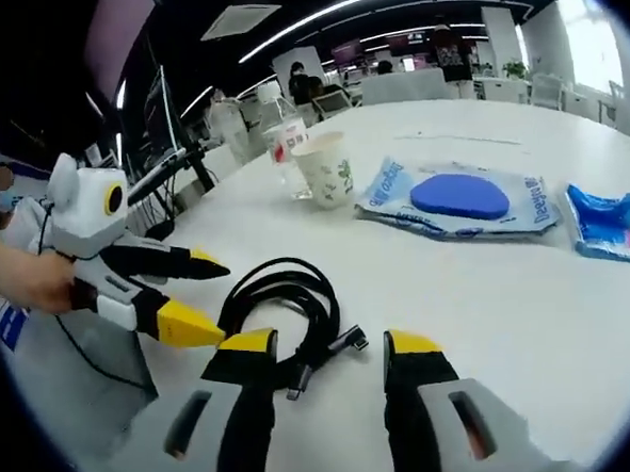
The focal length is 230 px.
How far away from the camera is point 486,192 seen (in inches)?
7.18

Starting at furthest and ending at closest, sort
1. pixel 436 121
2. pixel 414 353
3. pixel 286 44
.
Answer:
pixel 286 44 > pixel 436 121 > pixel 414 353

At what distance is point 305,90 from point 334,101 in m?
0.653

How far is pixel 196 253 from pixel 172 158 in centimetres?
36.3

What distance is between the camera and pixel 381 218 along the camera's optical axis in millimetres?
226

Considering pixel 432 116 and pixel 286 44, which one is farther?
pixel 286 44

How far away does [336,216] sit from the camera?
10.33 inches

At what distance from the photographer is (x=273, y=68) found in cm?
438.9

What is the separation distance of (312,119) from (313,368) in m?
3.343

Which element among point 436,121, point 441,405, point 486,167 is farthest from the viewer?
point 436,121

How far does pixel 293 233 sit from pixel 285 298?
97 millimetres

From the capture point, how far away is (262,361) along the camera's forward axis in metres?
0.079

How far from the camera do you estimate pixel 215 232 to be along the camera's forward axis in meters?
0.352

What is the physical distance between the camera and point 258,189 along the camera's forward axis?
1.444 feet

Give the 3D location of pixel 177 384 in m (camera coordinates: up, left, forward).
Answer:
(-0.134, 0.127, 0.142)

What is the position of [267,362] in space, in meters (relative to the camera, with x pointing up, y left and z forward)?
(-0.051, 0.020, 0.079)

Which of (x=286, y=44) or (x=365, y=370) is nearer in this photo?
(x=365, y=370)

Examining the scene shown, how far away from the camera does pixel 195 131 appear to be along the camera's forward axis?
4368mm

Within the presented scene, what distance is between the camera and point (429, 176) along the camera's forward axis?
24.4 centimetres

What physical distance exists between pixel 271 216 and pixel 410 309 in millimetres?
237

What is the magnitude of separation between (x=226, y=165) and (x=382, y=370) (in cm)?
216.2

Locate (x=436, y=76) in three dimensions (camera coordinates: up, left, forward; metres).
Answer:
(0.775, -0.572, 0.759)

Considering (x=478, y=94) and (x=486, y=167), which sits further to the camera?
(x=478, y=94)
